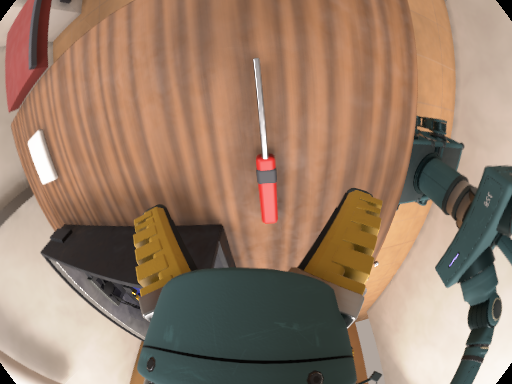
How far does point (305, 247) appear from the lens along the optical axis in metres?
0.430

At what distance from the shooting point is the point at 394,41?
185mm

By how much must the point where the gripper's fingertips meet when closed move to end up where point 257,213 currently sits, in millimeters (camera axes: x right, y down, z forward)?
(4, 28, 261)

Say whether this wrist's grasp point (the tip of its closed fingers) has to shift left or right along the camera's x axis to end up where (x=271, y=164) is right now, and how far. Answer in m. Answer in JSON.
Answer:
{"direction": "right", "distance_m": 0.026}

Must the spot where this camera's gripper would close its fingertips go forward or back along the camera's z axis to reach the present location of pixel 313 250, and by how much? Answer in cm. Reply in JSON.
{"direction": "back", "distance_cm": 4.7}

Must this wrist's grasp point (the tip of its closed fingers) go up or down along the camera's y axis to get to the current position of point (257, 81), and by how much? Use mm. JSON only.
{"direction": "up", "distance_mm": 172}

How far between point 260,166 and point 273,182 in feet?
0.119

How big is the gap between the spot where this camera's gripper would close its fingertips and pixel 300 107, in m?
0.227

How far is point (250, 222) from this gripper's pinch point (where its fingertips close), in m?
0.279

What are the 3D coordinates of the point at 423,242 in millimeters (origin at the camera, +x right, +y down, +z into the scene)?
(1733, 522, 1311)

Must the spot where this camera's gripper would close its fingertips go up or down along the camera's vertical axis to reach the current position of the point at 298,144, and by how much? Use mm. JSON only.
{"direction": "up", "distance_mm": 96}

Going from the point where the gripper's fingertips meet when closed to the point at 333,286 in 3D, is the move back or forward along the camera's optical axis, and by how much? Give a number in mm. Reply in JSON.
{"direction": "back", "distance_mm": 67}

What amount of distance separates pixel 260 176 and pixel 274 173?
2.4cm

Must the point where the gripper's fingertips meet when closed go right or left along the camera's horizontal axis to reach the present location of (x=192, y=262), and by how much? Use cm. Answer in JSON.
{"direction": "left", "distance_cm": 2.6}

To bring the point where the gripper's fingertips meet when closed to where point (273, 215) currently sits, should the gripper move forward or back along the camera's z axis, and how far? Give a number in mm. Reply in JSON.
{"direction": "forward", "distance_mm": 230}

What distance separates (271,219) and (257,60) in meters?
0.276

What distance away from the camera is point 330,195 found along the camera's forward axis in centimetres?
35.2

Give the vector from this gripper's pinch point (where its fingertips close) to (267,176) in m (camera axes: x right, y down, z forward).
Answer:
(0.020, -0.041, 0.188)

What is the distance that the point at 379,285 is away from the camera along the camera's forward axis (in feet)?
6.207

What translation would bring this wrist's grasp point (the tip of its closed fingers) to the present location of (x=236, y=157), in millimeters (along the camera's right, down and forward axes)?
(-33, -76, 201)
